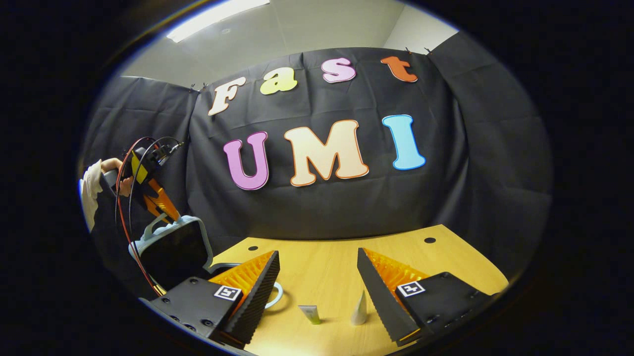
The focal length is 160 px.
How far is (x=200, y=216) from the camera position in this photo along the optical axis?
0.817 meters

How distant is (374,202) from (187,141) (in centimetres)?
132.0

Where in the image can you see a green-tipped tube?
(310, 314)

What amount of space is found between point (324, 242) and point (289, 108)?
0.804m

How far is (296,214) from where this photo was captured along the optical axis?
0.754 m

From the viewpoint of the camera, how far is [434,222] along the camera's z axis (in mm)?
664

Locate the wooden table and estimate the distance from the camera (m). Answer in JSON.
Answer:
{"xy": [327, 254], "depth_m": 0.624}

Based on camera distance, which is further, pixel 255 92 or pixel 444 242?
pixel 255 92

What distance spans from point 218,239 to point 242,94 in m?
1.075

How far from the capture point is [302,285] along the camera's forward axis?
43.1 cm

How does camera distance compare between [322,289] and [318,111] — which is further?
[318,111]

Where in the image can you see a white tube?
(360, 309)

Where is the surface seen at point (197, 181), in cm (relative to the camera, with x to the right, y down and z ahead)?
(-78.0, -0.9, 81.5)

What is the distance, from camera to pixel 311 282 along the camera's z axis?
0.446 metres

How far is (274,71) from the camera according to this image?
741 mm

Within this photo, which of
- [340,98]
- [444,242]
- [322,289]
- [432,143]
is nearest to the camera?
[322,289]

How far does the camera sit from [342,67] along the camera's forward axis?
0.703 meters

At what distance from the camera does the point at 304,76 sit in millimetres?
722

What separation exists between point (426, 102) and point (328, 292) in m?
1.086

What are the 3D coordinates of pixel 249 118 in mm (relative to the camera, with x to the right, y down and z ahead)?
(-386, -412, 765)
